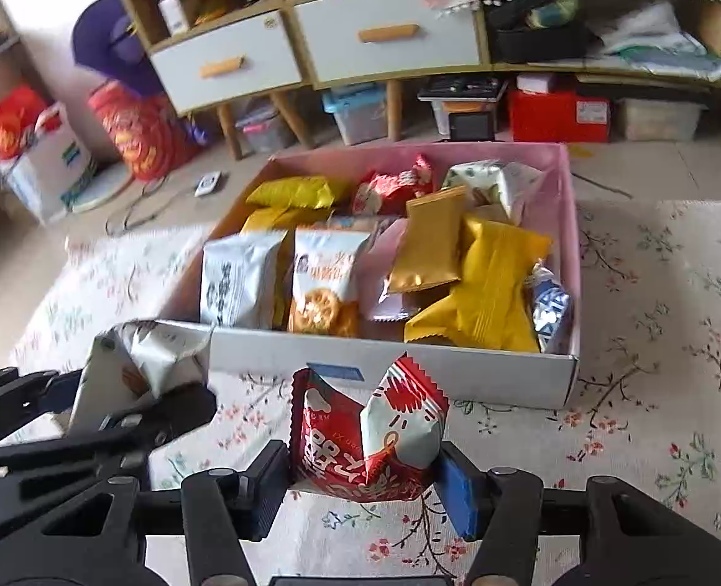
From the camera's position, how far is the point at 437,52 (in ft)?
2.83

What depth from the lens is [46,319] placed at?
0.41m

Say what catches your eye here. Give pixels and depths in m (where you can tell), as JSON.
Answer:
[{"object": "red packet", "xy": [368, 430], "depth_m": 0.123}, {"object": "blue label", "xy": [337, 371]}]

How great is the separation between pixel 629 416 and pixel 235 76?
1.06 meters

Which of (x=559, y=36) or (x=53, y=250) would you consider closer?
(x=559, y=36)

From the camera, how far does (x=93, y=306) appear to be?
1.314 feet

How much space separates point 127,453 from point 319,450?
0.06 meters

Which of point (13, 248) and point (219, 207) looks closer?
point (219, 207)

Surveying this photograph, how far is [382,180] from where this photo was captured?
13.56 inches

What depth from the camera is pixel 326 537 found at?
0.669ft

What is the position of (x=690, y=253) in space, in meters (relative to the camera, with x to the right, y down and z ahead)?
(0.235, -0.035, 0.268)

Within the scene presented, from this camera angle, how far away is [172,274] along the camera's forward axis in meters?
0.39

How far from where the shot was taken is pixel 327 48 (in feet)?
2.96

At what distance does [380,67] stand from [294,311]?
2.695 feet

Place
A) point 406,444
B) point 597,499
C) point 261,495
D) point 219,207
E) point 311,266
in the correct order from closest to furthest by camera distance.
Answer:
point 597,499 → point 261,495 → point 406,444 → point 311,266 → point 219,207

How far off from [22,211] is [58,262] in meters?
0.58

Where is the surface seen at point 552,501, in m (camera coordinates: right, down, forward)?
(0.038, 0.040, 0.079)

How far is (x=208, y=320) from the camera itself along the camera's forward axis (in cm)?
28.3
